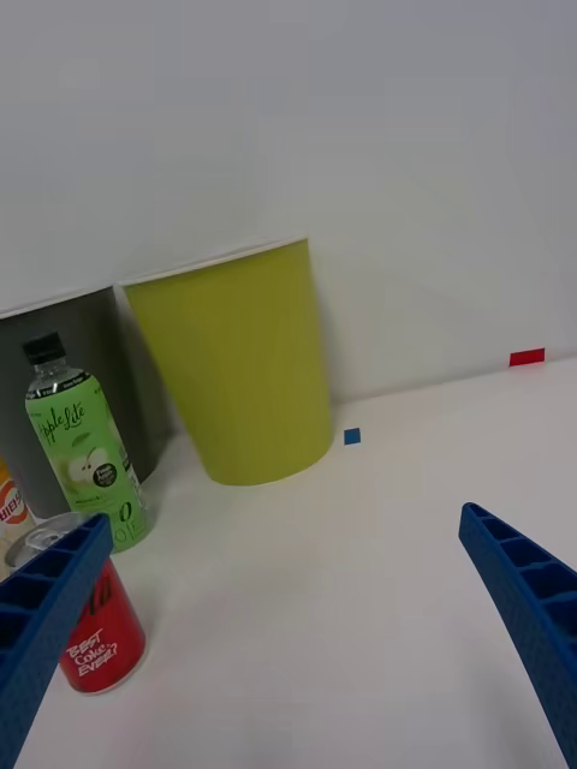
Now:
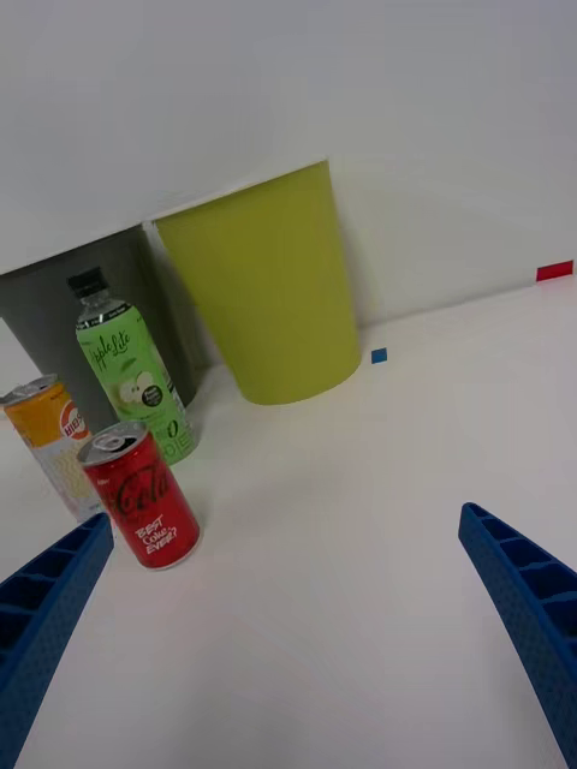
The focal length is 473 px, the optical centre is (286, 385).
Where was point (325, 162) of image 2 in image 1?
[304, 241]
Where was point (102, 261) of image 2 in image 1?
[62, 325]
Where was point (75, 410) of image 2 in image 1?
[14, 490]
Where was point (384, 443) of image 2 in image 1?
[358, 540]
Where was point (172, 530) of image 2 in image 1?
[112, 647]
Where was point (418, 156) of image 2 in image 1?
[396, 239]
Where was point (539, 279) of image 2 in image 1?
[512, 364]
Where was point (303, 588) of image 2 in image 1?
[264, 728]
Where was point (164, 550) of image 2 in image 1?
[100, 671]
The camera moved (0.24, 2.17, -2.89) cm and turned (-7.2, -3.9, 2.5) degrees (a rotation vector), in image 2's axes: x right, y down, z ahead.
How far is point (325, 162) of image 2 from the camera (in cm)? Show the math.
Match in image 1: (304, 241)
Lens distortion: small
With the camera's turn undone = (304, 241) rotated by (7.2, 3.9, -2.5) degrees = (330, 171)
Shift in y = 171 - 162 = 9 px, too small to triangulate
Estimated depth ≈ 46.5 cm
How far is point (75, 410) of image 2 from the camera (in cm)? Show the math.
Match in image 1: (14, 490)
Lens distortion: small
With the camera's turn undone = (14, 490) rotated by (7.2, 3.9, -2.5) degrees = (64, 437)
Shift in y = 437 - 410 = 27 px
Pixels from centre = 437 - 385 = 52 px
Depth = (focal length · move down - pixels from centre · move ahead) / shift = (473 · 2.17 - 52 · (-2.89)) / 27 = (1026.41 - (-150.28)) / 27 = 1176.69 / 27 = 43.6 cm
